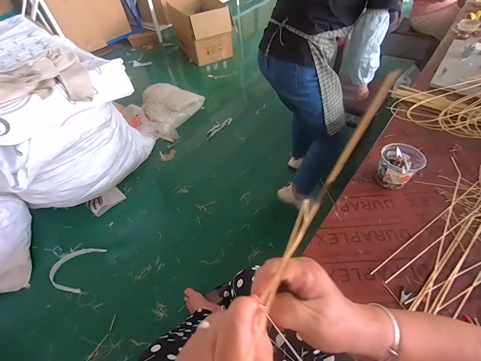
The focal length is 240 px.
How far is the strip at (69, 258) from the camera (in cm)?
138.8
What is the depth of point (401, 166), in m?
0.71
